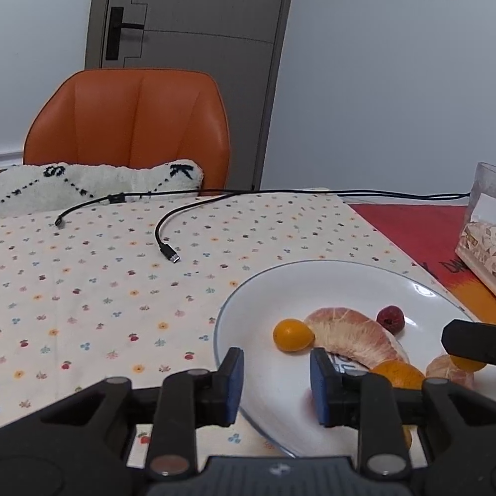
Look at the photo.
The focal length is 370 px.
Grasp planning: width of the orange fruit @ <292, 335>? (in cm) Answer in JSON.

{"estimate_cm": 2.6}

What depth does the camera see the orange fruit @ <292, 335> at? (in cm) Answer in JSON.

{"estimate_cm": 25.5}

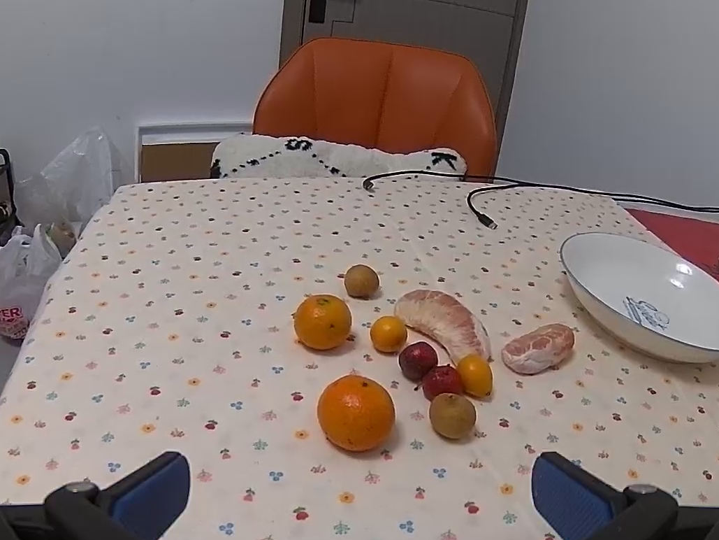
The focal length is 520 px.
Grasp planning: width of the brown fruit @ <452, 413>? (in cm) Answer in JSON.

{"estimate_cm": 2.8}

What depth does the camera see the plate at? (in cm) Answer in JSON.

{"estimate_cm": 47.0}

